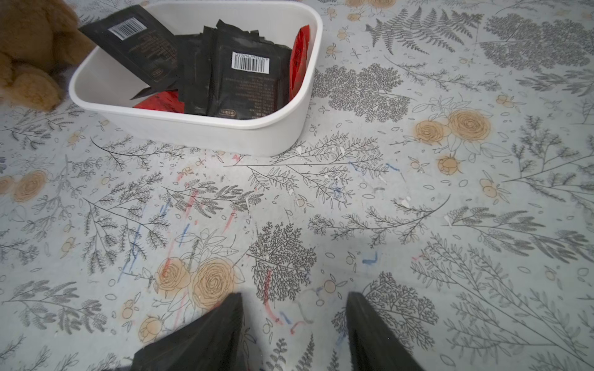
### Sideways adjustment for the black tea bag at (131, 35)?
0.188 metres to the left.

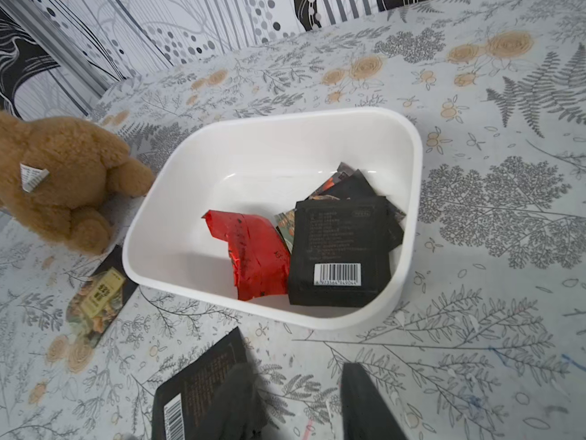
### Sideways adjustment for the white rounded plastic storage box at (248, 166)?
0.057 metres to the left.

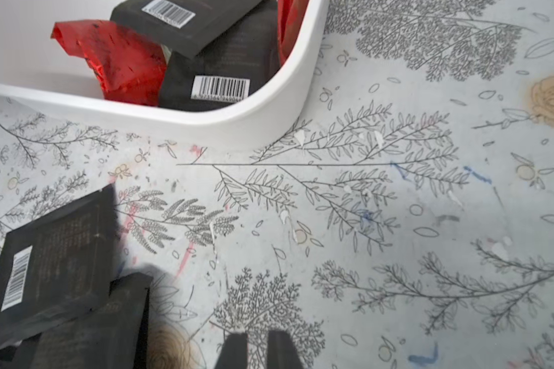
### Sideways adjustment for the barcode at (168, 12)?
0.061 metres to the left.

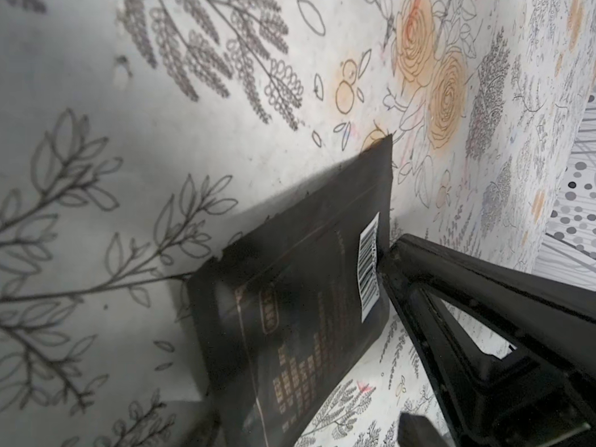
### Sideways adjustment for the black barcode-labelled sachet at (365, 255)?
0.021 metres to the right.

